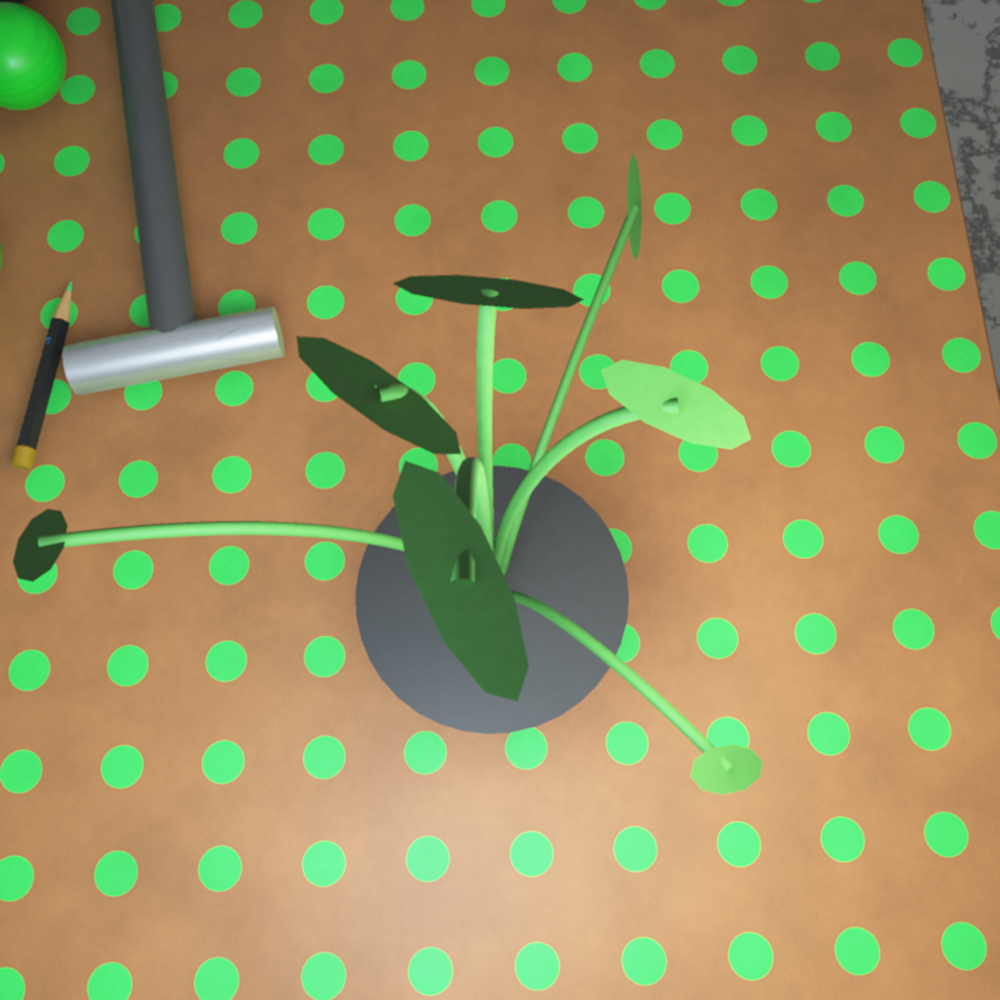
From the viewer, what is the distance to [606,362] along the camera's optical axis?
589 mm

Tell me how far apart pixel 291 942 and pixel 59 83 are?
1.588 feet

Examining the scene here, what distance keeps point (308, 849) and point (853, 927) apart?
25.6 cm

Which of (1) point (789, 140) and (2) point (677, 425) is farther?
(1) point (789, 140)

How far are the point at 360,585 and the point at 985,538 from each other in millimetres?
325

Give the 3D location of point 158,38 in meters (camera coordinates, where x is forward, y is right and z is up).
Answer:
(0.638, -0.200, 0.270)

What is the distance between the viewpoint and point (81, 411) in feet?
1.915

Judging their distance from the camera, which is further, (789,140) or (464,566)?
(789,140)

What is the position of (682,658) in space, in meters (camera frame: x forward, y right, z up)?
(0.541, 0.091, -0.079)

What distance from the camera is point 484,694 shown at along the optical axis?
1.431 ft

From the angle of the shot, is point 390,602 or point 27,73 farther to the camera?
point 27,73

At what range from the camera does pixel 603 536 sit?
1.493 feet

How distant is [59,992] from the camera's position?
499mm

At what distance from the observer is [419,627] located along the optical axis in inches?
17.50

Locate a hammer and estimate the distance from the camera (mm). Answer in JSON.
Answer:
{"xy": [161, 245], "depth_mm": 584}

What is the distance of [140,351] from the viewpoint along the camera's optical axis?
0.565 meters

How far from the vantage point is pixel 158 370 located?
57.0 centimetres

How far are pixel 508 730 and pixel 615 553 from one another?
85 millimetres
